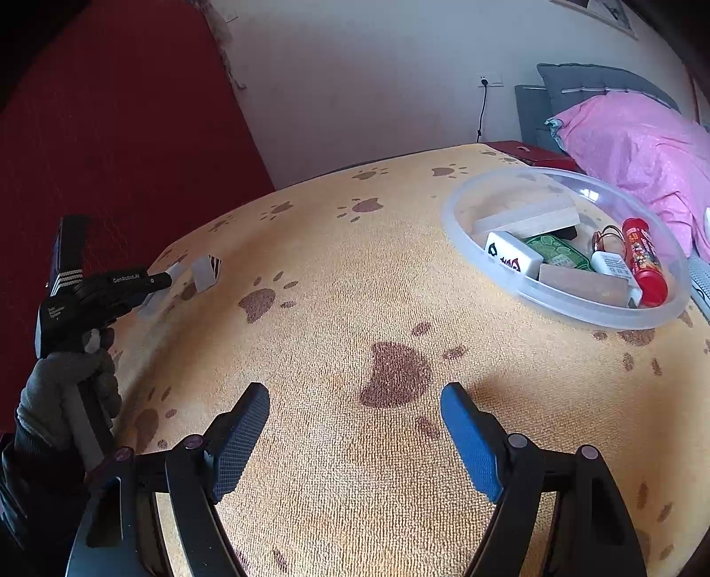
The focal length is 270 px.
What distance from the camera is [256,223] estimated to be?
15.59 inches

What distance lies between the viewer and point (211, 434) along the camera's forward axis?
2.86 inches

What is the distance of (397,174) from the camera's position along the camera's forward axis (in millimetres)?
383

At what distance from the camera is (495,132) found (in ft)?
3.89

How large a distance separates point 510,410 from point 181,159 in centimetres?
102.2

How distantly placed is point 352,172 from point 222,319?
362 millimetres

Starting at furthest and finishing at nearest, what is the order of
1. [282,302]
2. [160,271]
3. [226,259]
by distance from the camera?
[160,271]
[226,259]
[282,302]

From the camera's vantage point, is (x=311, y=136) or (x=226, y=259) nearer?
(x=226, y=259)

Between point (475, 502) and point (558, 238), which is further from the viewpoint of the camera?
point (558, 238)

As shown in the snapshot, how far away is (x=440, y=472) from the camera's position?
10.4 centimetres

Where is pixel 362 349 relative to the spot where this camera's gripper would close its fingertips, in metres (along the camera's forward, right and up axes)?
(0.037, 0.002, 0.014)

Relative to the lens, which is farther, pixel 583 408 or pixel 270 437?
pixel 270 437

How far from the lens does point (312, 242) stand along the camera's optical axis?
28.6 cm

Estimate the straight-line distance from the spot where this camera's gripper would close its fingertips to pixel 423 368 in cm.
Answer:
3.9

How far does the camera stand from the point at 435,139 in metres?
1.27

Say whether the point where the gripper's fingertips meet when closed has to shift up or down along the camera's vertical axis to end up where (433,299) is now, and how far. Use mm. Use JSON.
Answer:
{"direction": "up", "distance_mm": 46}

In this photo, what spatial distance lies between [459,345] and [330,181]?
1.311 ft

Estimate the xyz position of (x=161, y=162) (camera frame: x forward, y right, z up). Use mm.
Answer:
(567, -581, 448)

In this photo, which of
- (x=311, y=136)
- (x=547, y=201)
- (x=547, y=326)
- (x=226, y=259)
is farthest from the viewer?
(x=311, y=136)

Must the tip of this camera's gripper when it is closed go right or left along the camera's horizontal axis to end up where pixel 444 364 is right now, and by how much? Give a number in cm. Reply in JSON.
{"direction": "right", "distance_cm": 4.7}

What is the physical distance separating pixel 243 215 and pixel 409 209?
0.33 meters

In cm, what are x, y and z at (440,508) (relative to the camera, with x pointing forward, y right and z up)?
(9.2, 3.6, -8.4)

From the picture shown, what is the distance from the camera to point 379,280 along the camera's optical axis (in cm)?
20.9

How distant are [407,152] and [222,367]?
154.0 cm

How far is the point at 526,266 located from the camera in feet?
0.46

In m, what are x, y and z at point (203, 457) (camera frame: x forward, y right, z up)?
(0.064, -0.045, -0.043)

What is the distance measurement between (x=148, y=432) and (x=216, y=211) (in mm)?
888
